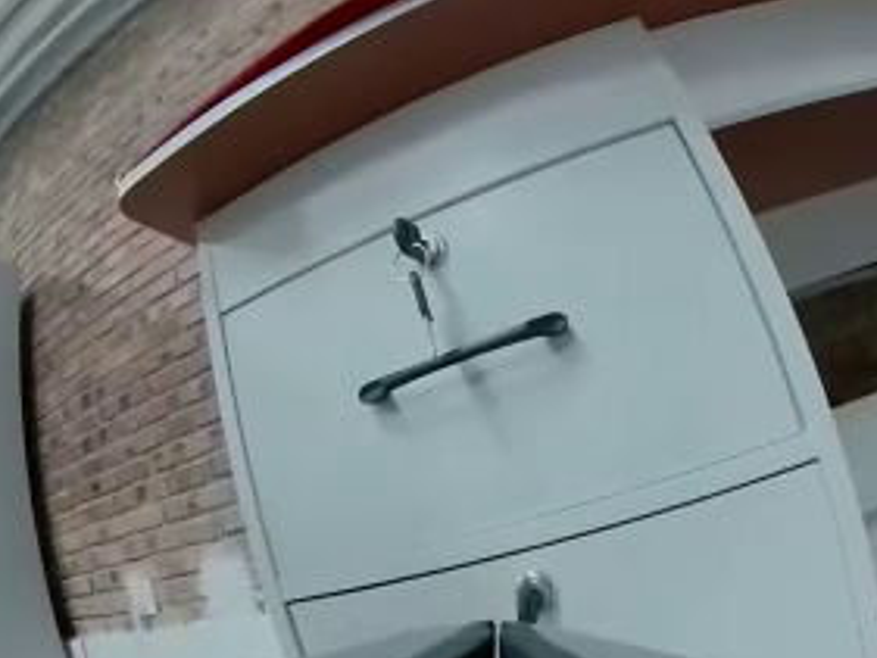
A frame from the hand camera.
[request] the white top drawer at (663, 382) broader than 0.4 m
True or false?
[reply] false
